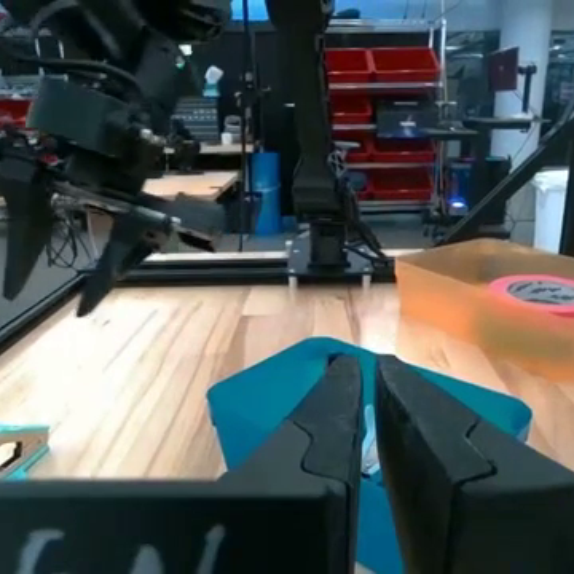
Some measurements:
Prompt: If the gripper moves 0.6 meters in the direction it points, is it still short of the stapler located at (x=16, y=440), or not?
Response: no

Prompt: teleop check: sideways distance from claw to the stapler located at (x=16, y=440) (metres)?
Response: 0.246 meters to the left

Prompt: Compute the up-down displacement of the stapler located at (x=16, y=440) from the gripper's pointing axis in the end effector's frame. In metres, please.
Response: 0.185 meters down

